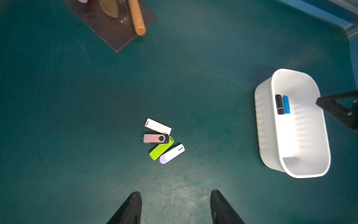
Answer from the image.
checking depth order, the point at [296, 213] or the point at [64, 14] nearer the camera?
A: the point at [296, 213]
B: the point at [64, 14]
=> B
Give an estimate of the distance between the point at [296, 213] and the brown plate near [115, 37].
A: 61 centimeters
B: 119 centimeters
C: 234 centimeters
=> A
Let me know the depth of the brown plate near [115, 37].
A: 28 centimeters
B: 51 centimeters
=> A
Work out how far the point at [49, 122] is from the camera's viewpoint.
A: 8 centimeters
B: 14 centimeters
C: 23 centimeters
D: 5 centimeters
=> C
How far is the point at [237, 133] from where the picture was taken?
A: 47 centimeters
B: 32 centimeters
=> B
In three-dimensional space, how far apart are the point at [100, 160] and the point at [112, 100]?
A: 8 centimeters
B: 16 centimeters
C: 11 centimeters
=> C
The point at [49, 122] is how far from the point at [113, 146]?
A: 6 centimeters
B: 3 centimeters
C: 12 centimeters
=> C
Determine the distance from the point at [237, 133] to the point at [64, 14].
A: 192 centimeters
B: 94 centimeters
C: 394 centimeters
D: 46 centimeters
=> D
